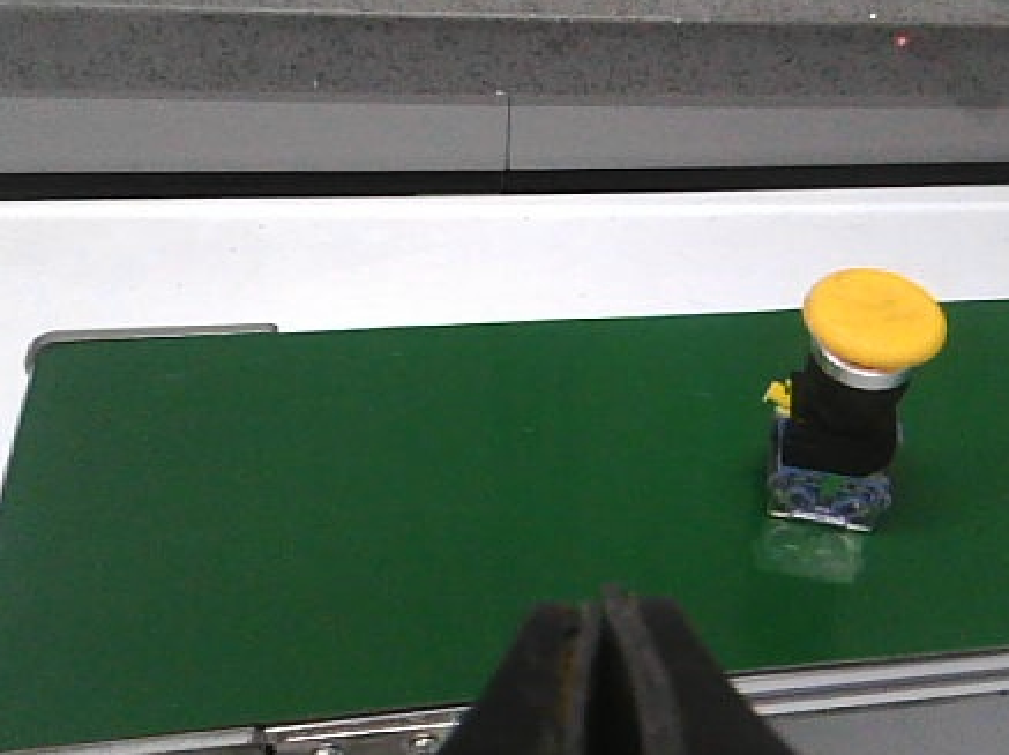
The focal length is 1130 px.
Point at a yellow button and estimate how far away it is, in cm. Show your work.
Location: (871, 317)
Edge pixels: (807, 302), (946, 336)
Size in pixels = sqrt((946 - 807)^2 + (336 - 302)^2) = 143 px
Real size: about 3.7 cm
Distance = focal length * real size / size in pixels = 1130 * 3.7 / 143 = 29.2 cm
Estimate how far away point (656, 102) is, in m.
0.556
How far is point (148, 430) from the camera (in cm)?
35.3
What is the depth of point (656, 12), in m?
0.523
